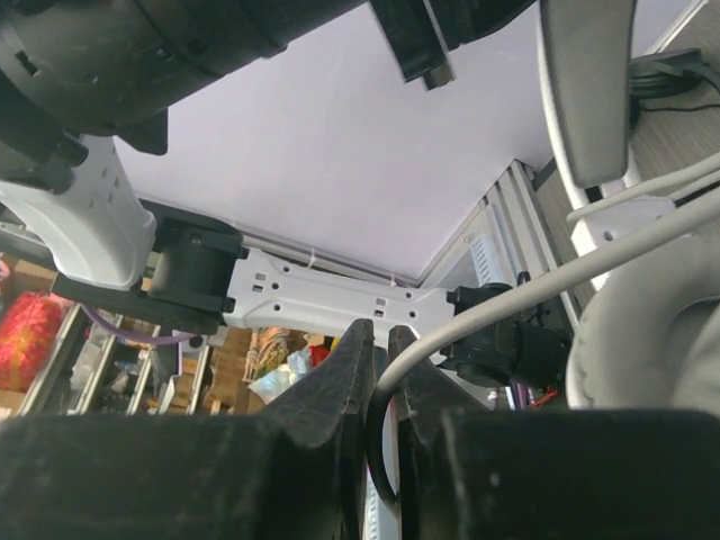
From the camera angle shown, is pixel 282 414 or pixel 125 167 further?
pixel 125 167

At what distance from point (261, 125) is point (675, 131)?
48.4 cm

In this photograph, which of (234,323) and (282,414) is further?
(234,323)

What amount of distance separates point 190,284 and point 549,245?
1.315 feet

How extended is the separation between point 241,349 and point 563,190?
11.315 ft

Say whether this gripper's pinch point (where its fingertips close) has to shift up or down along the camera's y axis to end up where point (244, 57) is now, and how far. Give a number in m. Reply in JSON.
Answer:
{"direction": "up", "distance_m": 0.086}

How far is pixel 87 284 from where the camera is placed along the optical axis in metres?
0.379

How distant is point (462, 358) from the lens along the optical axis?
0.430 metres

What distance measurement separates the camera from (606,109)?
0.615ft

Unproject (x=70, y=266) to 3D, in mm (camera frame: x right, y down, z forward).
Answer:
(-207, -3, 359)

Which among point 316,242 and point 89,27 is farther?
point 316,242

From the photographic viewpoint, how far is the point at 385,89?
61.7cm

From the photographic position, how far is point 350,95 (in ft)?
2.043

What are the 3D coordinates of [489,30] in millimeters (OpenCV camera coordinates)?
(44, -81, 163)

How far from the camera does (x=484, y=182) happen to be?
725mm

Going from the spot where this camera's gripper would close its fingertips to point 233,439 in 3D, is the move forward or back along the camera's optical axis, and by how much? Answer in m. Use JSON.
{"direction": "back", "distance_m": 0.115}

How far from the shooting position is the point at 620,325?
0.156 m

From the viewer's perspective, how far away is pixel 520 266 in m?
0.609

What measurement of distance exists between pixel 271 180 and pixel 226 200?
0.272ft

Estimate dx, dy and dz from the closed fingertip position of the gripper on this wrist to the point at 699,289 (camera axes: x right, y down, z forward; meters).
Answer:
(0.107, -0.013, 0.006)

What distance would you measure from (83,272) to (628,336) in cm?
35.9

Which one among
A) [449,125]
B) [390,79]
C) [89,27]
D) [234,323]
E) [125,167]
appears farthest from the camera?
[125,167]

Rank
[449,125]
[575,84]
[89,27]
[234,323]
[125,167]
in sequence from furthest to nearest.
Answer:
[125,167]
[449,125]
[234,323]
[575,84]
[89,27]

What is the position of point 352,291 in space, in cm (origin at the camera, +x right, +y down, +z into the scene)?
(-0.6, 1.9, 42.8)

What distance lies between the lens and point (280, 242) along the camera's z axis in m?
0.818

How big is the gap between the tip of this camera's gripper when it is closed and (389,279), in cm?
71.9

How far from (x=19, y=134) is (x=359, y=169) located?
1.827 ft
